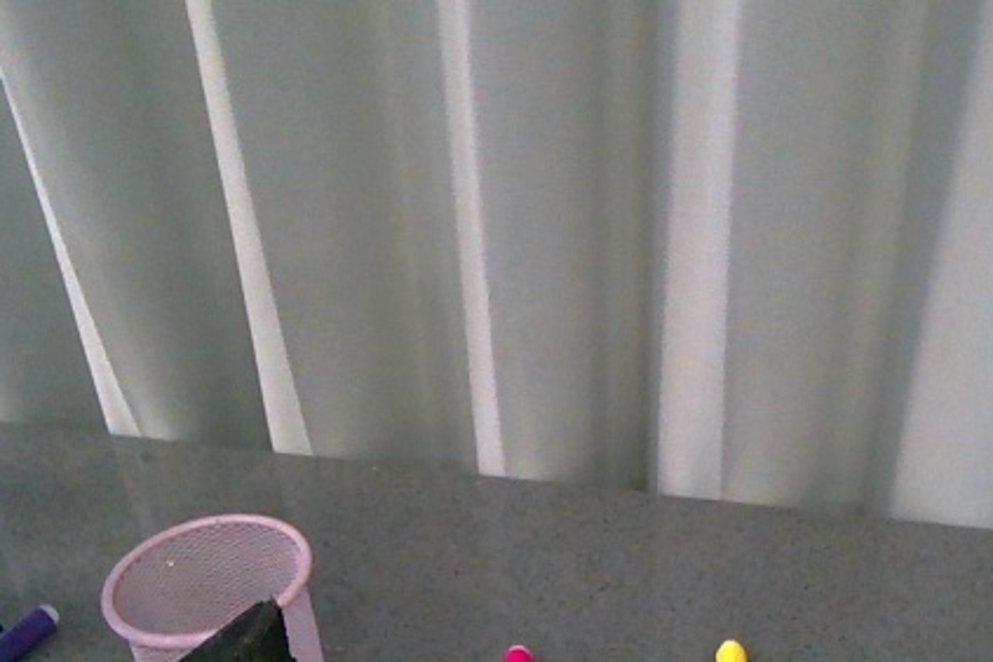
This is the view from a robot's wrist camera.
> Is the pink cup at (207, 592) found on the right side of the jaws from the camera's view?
no
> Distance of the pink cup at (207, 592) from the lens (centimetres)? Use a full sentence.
The z-distance from the camera to the pink cup at (207, 592) is 45.0 centimetres.
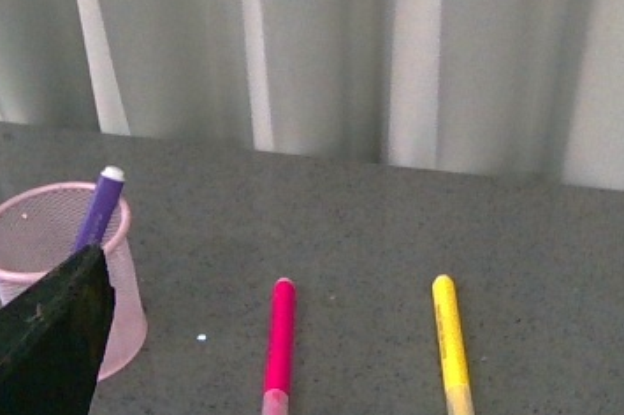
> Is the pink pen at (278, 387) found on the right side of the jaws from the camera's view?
no
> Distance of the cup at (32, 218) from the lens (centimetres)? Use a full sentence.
The z-distance from the camera to the cup at (32, 218) is 44.0 centimetres.
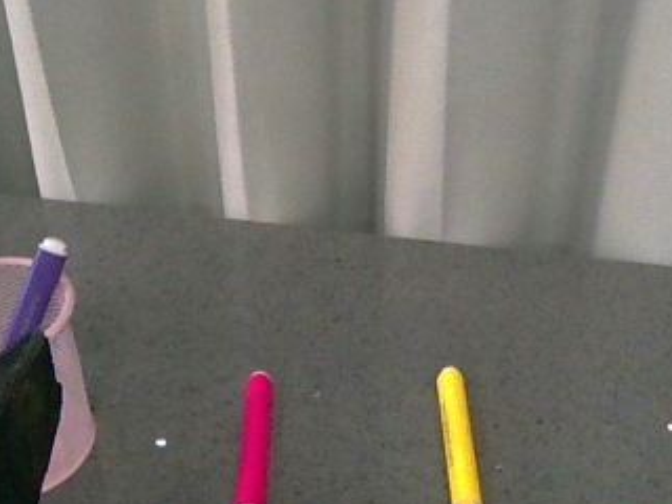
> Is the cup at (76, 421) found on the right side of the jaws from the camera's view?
no
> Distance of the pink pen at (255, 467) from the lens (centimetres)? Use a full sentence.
The z-distance from the camera to the pink pen at (255, 467) is 44.2 centimetres.
